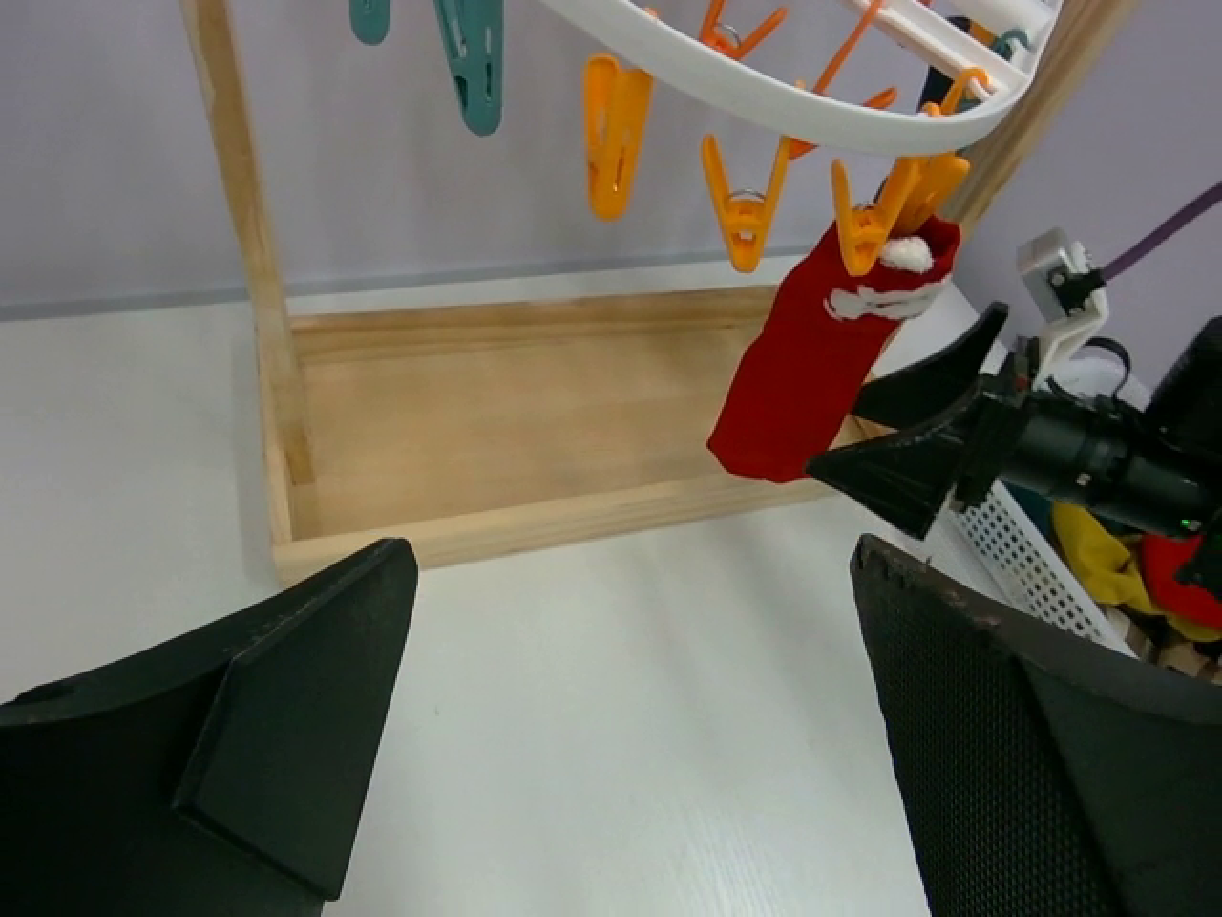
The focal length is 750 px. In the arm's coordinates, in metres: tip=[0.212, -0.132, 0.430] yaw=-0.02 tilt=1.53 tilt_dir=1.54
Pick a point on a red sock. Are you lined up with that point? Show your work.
Red sock: at (831, 354)
Spot straight below the gripper: (489, 881)
Error right in the image ≈ 0.149 m
Error up in the image ≈ 0.231 m
Image right, in the arm's axes = (cos(yaw), sin(yaw)) = (cos(-0.02), sin(-0.02)) = (1.000, -0.020)
Image up, in the arm's axes = (-sin(yaw), cos(yaw)) = (0.020, 1.000)
Move = error right × image right + error up × image up = 0.149 × (1.000, -0.020) + 0.231 × (0.020, 1.000) = (0.154, 0.228) m
Goal = tip + move = (0.212, -0.132) + (0.154, 0.228) = (0.366, 0.096) m
Distance to move = √(0.154² + 0.228²) = 0.275 m
Lined up (within 0.02 m)? 0.275 ≥ 0.02, so no
